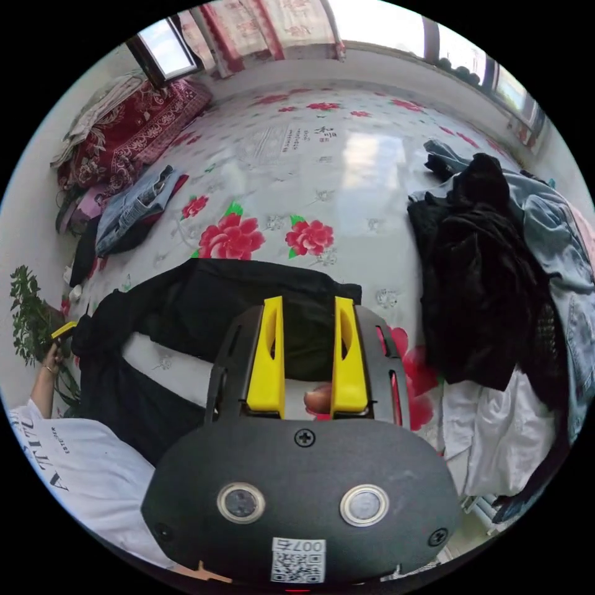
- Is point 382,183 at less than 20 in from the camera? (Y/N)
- Y
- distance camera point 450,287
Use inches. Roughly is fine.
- 7 in
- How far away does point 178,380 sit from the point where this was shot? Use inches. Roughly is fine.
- 10 in
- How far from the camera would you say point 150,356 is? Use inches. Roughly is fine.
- 11 in
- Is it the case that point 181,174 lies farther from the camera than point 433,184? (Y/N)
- Y
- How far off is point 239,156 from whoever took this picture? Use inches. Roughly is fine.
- 15 in
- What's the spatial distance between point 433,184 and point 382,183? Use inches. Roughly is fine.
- 6 in
